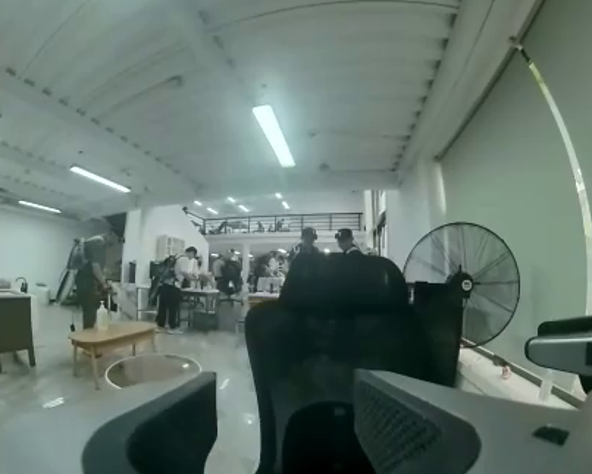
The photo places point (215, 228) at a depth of 16 ft.
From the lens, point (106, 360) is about 6 ft away.
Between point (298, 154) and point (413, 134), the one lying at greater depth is point (298, 154).
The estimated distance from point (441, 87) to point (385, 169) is 7 ft.
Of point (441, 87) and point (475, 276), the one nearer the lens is point (475, 276).
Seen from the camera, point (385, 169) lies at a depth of 12 ft.
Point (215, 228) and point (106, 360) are 11 ft apart.
